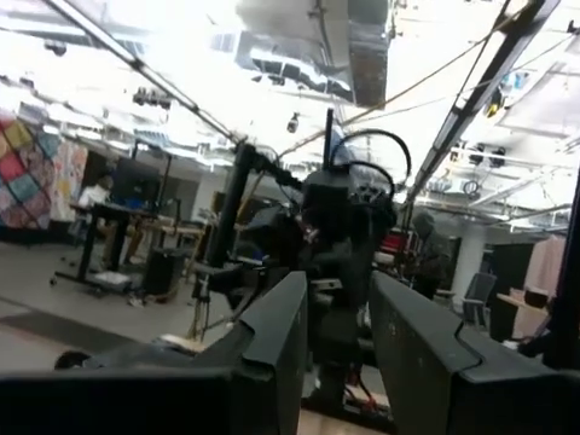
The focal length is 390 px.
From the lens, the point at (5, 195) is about 5229 millimeters away.
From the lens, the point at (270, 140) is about 5272 millimeters away.
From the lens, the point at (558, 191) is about 4736 millimeters away.
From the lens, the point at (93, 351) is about 2752 millimeters away.
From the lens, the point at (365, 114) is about 4260 millimeters away.
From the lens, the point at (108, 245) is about 4699 millimeters away.
